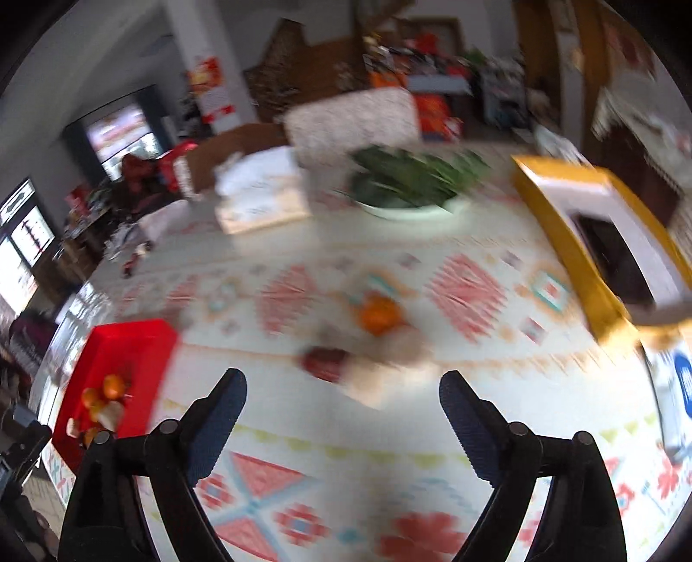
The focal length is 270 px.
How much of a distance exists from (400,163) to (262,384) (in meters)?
0.30

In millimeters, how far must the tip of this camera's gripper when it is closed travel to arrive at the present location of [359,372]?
41

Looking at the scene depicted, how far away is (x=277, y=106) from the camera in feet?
9.18

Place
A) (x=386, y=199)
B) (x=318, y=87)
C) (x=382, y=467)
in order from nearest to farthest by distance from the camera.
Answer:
(x=382, y=467), (x=386, y=199), (x=318, y=87)

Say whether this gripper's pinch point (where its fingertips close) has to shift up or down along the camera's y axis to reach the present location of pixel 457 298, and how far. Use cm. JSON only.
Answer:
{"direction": "up", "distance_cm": 3.6}

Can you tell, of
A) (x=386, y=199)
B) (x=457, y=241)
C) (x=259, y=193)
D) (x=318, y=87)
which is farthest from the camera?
(x=318, y=87)

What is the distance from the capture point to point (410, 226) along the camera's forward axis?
303mm

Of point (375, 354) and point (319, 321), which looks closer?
point (375, 354)

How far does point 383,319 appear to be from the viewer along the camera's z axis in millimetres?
197

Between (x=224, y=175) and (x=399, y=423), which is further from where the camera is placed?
(x=224, y=175)

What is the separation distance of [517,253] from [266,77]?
3770 mm

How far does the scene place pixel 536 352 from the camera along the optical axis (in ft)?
0.55

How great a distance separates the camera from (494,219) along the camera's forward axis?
278 millimetres

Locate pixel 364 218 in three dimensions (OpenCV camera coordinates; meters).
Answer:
(0.030, -0.105, 0.338)

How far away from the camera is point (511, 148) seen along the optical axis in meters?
0.42

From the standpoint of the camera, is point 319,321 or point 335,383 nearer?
point 335,383

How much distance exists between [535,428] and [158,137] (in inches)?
285.29

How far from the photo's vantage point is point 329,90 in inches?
106.92

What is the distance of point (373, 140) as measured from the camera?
715 millimetres

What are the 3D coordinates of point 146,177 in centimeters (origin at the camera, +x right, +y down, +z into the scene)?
(-255.9, -158.1, 251.4)

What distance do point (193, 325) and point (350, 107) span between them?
74.6 cm

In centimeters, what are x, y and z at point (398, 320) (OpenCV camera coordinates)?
(4.3, 1.7, 19.7)

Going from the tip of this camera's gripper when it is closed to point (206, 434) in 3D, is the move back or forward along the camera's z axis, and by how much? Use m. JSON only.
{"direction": "back", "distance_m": 0.060}

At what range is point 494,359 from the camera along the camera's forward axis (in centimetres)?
17.5

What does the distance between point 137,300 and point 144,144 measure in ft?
21.36

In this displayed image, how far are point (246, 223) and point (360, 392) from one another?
320 millimetres

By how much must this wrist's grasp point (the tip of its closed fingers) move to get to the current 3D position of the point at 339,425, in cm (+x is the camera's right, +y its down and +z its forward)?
(-0.3, 5.4, 4.5)
